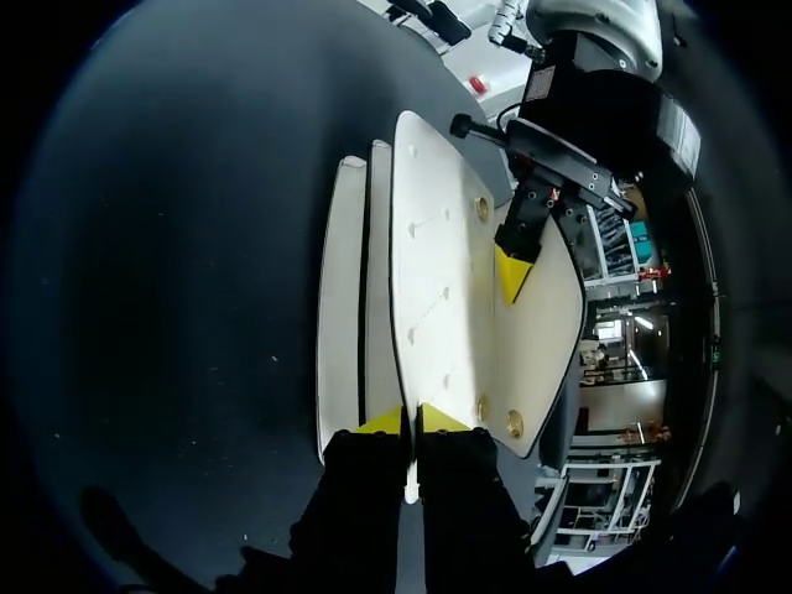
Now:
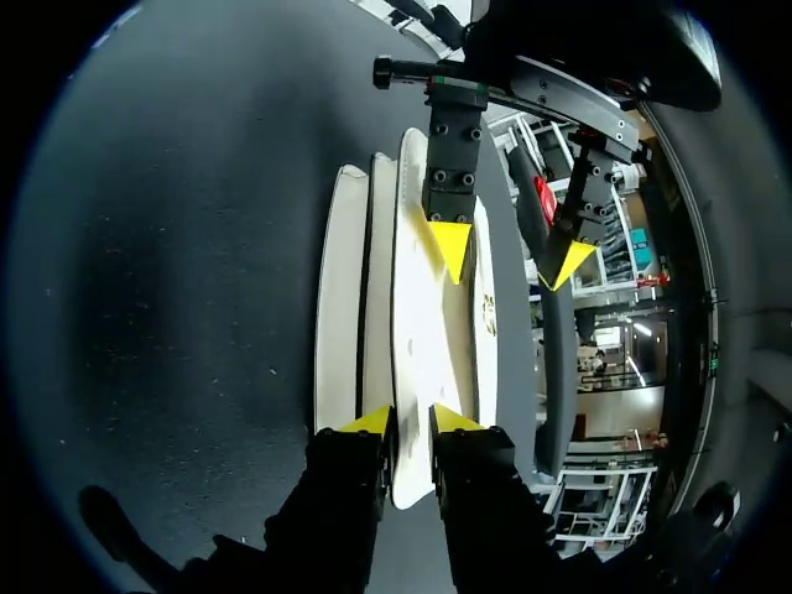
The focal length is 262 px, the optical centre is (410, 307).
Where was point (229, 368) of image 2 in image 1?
[229, 358]
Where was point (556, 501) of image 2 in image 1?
[560, 495]
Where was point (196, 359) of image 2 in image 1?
[194, 350]
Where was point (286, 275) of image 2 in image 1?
[287, 263]
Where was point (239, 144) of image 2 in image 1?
[238, 134]
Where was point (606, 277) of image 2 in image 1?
[608, 271]
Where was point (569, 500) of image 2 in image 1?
[573, 494]
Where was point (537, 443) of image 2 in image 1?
[541, 437]
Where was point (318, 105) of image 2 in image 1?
[317, 97]
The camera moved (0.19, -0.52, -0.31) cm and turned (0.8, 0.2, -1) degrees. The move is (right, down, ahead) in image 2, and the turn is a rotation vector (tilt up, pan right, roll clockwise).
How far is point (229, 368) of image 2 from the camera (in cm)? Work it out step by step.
Match in image 1: (229, 358)
Lens distortion: too large to triangulate
Estimated depth ~ 9.8 cm
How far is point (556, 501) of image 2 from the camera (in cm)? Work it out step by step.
Match in image 1: (560, 495)
Lens distortion: too large to triangulate
Estimated depth ~ 109.6 cm
